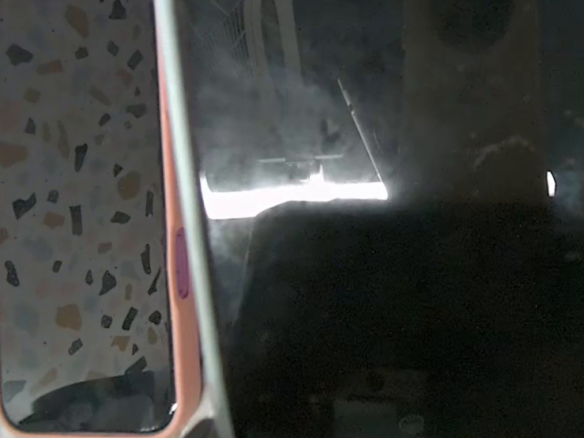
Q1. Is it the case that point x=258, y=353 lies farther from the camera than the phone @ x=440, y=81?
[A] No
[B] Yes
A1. [B]

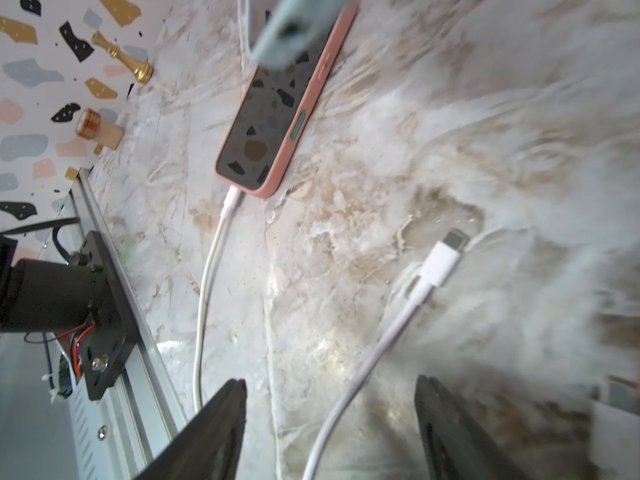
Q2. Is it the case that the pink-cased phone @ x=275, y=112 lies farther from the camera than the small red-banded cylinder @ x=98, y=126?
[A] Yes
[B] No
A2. [B]

